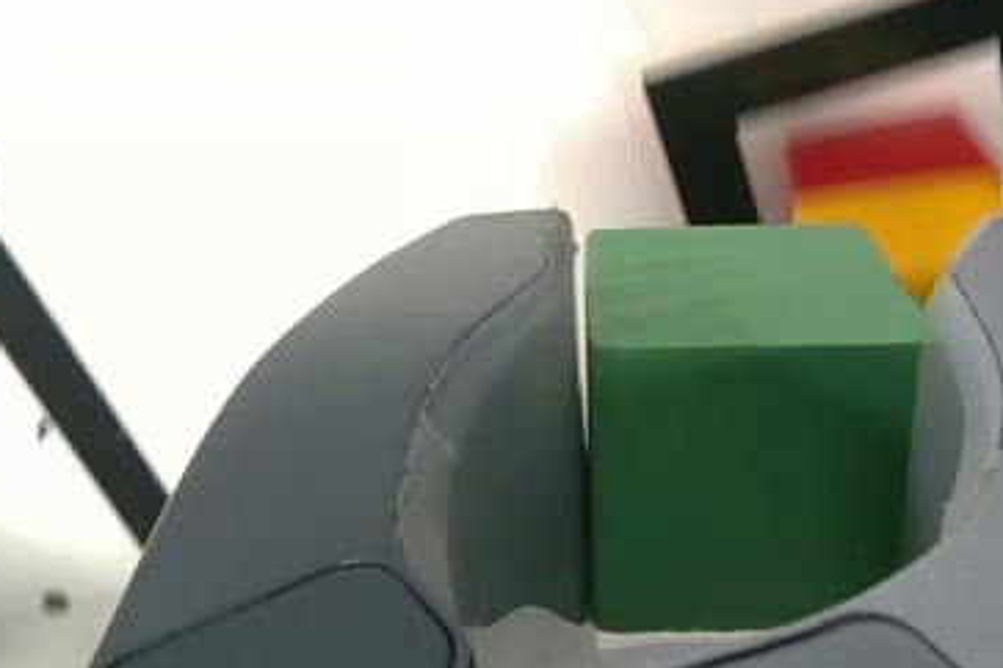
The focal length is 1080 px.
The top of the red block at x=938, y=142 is 1.0 inches above the table.
